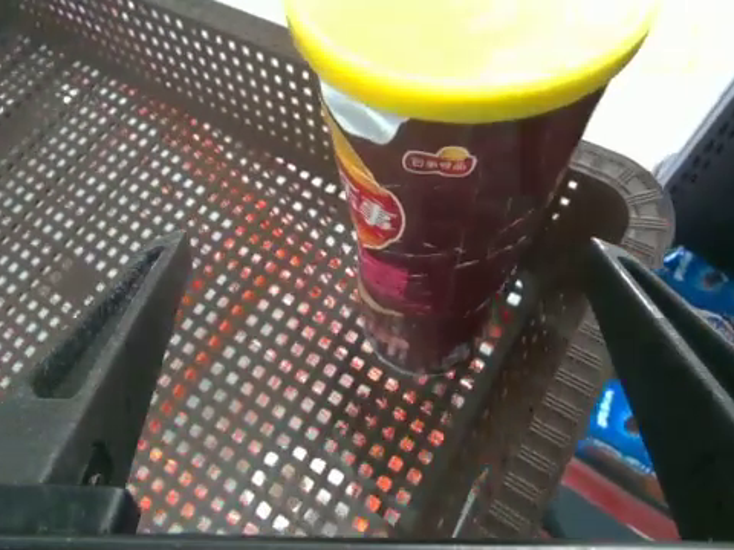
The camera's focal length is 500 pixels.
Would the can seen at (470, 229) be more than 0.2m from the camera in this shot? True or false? false
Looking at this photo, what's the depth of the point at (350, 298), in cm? Looks like 30cm.
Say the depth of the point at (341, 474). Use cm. That's 26cm.
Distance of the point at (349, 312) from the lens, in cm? Looks like 30cm.
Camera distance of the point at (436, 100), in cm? Close to 8cm.
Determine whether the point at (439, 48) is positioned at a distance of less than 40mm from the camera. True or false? false
